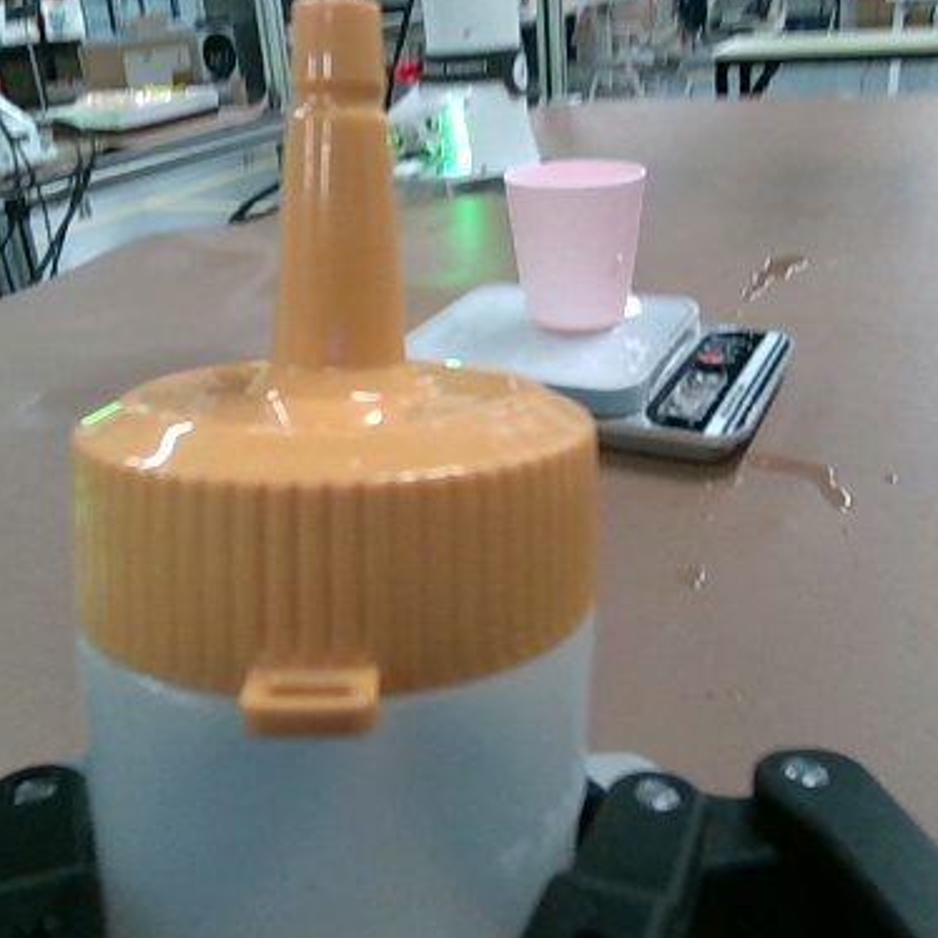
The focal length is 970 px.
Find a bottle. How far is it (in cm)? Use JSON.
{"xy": [332, 532], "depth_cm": 7.3}
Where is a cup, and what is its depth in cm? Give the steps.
Location: (573, 206)
Edges: (515, 245), (635, 245)
Span in the image = 635 − 515 = 120 px
Physical span ≈ 6.4 cm
Distance = focal length × physical span / span in the image = 970 × 6.4 / 120 = 51.7 cm
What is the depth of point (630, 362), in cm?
49.0
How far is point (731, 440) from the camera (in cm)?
44.2
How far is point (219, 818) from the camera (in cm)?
7.7
